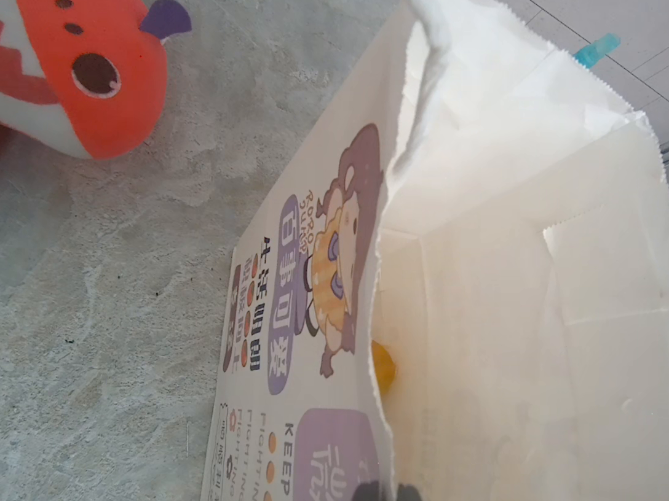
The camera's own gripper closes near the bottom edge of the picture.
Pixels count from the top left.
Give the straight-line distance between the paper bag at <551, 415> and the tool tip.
Something like 0.133 m.
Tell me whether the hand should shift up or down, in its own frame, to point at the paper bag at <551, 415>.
Move down.
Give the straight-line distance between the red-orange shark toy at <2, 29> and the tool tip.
Something like 0.284 m.
